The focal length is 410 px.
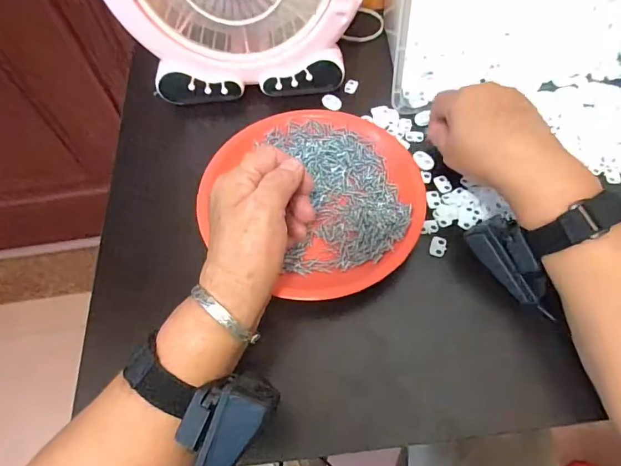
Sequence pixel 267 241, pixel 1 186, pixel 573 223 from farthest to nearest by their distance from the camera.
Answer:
pixel 1 186 → pixel 573 223 → pixel 267 241

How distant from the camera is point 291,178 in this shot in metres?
0.273

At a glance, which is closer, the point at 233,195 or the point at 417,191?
the point at 233,195

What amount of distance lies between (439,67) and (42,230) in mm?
1662

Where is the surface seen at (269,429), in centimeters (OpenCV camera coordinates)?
(-2.9, 14.1, 29.9)

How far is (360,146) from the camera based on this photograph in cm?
40.1

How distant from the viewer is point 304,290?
32.5 cm

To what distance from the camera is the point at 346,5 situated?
0.388 meters

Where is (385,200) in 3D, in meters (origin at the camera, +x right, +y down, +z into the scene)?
(0.067, -0.029, 0.374)

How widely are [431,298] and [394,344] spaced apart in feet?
0.167

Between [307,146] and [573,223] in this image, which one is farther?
[307,146]

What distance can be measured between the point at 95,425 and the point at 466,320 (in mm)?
282

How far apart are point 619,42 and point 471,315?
0.349 m

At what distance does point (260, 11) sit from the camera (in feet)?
1.265

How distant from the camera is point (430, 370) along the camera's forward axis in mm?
339

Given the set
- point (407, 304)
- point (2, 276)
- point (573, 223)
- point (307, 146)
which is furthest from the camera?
point (2, 276)

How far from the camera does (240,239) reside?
0.251 m

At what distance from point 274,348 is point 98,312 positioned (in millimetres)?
153

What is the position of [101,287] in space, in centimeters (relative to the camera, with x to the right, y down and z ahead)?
(-18.1, 4.7, 35.8)

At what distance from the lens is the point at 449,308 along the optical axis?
1.155 ft

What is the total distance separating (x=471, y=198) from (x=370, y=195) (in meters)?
0.093

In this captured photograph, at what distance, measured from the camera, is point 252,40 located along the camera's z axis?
18.33 inches
